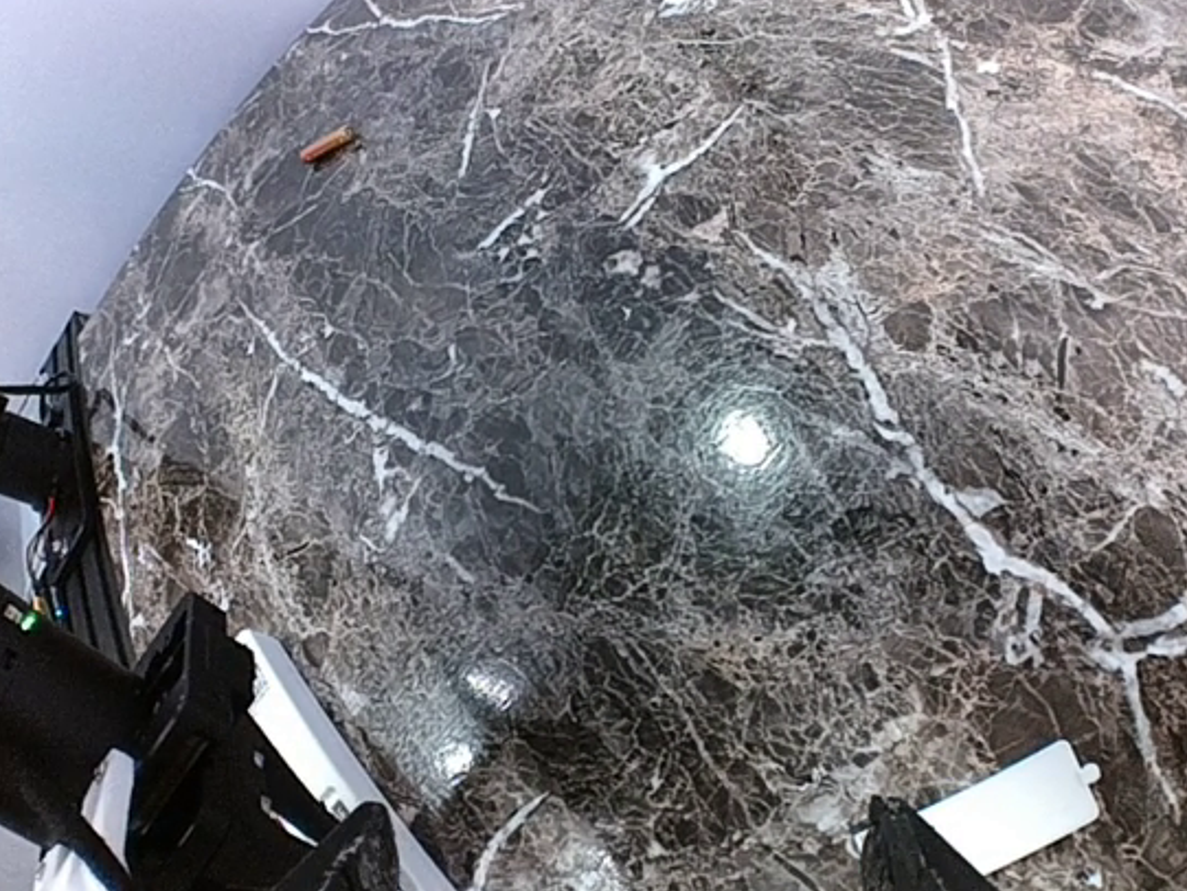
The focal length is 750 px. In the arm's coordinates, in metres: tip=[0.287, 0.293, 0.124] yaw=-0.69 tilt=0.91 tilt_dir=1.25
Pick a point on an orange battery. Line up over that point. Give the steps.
Orange battery: at (328, 145)
Going straight down, the gripper lands at: (807, 791)
Error right in the picture ≈ -0.255 m
Error up in the picture ≈ 0.355 m
Picture right, in the arm's axes = (cos(yaw), sin(yaw)) = (cos(-0.69), sin(-0.69)) = (0.771, -0.637)
Picture up, in the arm's axes = (-sin(yaw), cos(yaw)) = (0.637, 0.771)
Move = error right × picture right + error up × picture up = -0.255 × (0.771, -0.637) + 0.355 × (0.637, 0.771) = (0.030, 0.436) m
Goal = tip + move = (0.287, 0.293) + (0.030, 0.436) = (0.317, 0.729) m
Distance to move = √(0.030² + 0.436²) = 0.437 m
Lined up already (within 0.02 m)? 0.437 ≥ 0.02, so no
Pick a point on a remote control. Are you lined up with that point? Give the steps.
Remote control: at (336, 786)
Going straight down, the gripper lands at: (807, 791)
Error right in the picture ≈ -0.164 m
Error up in the picture ≈ -0.004 m
Picture right, in the arm's axes = (cos(yaw), sin(yaw)) = (cos(-0.69), sin(-0.69)) = (0.771, -0.637)
Picture up, in the arm's axes = (-sin(yaw), cos(yaw)) = (0.637, 0.771)
Move = error right × picture right + error up × picture up = -0.164 × (0.771, -0.637) + (-0.004) × (0.637, 0.771) = (-0.129, 0.101) m
Goal = tip + move = (0.287, 0.293) + (-0.129, 0.101) = (0.158, 0.394) m
Distance to move = √((-0.129)² + 0.101²) = 0.164 m
Lined up (within 0.02 m)? 0.164 ≥ 0.02, so no
